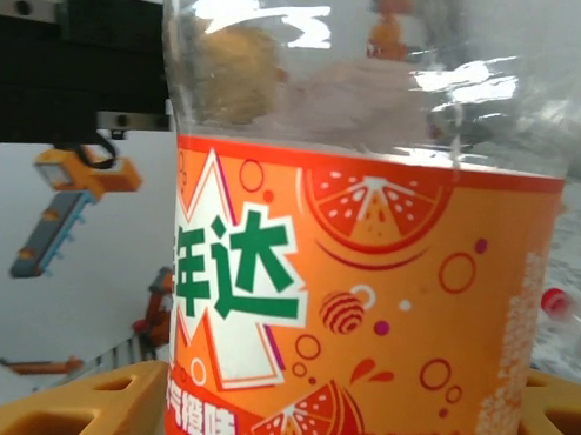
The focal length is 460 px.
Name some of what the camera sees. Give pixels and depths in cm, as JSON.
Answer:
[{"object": "bottle", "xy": [367, 286], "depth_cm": 5.2}, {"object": "red cap", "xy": [555, 302], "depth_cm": 50.6}]

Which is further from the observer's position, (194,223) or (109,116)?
(109,116)

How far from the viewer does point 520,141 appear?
60 mm

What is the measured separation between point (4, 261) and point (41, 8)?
0.628 meters

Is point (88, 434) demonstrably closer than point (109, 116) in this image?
Yes

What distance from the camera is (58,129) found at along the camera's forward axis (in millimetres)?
209

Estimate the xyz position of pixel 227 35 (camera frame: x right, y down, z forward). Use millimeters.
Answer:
(-8, -24, 61)

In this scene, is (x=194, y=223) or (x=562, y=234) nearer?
(x=194, y=223)

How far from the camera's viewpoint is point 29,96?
7.94 inches

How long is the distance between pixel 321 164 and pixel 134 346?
84.5 cm

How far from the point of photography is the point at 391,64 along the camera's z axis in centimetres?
5.7

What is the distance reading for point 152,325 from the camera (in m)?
0.851

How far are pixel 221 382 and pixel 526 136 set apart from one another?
0.051 meters

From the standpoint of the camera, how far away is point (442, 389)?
0.054 metres

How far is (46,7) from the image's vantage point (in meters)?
0.205

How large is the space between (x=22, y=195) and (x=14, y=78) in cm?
57.0

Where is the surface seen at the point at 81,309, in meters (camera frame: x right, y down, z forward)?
(-0.348, 0.154, 0.793)

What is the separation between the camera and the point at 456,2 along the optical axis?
0.059m
